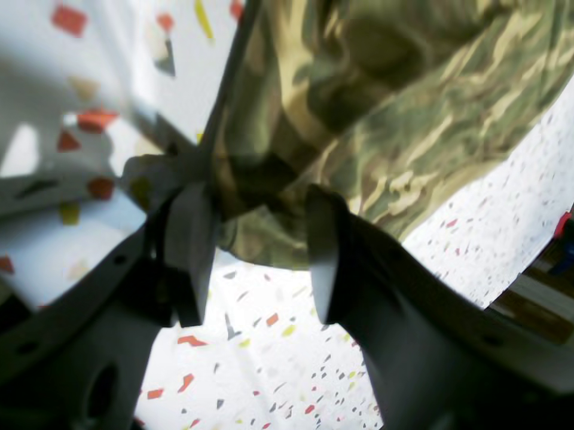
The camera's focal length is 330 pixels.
Depth of the cover near x=259, y=359 from the viewer? [cm] -> ~23.0 cm
Which is nearer to us in this shot, pixel x=232, y=123 or pixel x=154, y=35? -> Pixel x=154, y=35
Which one is closer up, pixel x=405, y=357 or pixel x=223, y=384? -> Pixel x=405, y=357
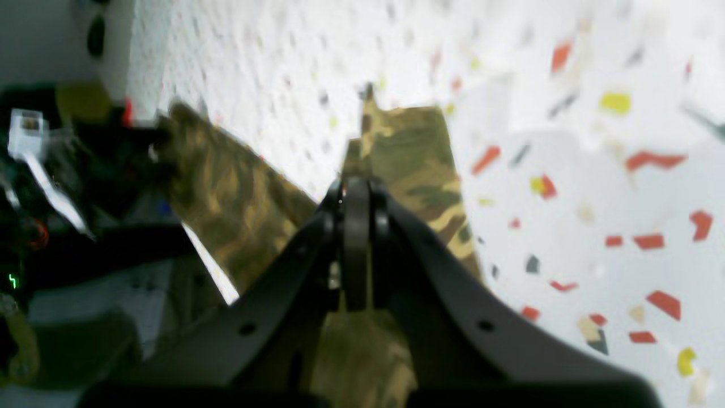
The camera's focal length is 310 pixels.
Depth of pixel x=443, y=114 from the viewer? [cm] -> ~19.5 cm
Which is nearer to us in this shot, pixel x=440, y=80 or pixel x=258, y=311? -> Pixel x=258, y=311
Which one is closer up, pixel x=194, y=352 or pixel x=524, y=22? -> Pixel x=194, y=352
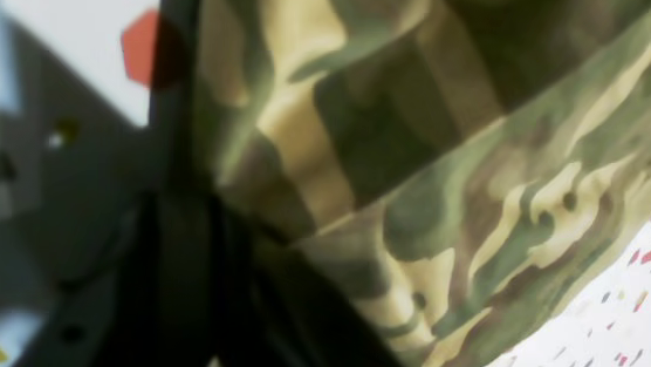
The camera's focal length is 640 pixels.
Depth of the T-shirt near x=480, y=61 from the viewer? [cm] -> ~15.5 cm
Which is nearer to us in this shot, pixel x=568, y=19 or pixel x=212, y=231? -> Pixel x=212, y=231
Which one is closer up, pixel x=272, y=147 or pixel x=422, y=101? -> Pixel x=272, y=147
